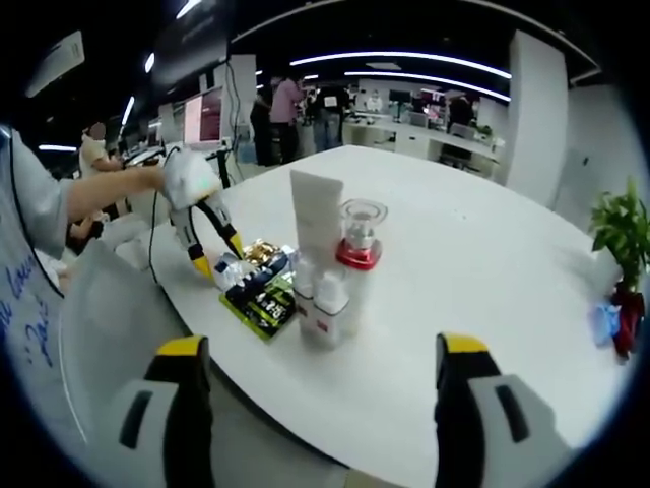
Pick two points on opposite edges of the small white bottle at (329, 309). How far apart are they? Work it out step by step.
Actual size: about 3.0 cm
Opposite edges: (314, 309), (345, 309)
Size in the image = 345 - 314 = 31 px
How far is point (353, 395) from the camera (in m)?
0.186
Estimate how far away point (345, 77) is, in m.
4.071
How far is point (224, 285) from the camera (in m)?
0.321
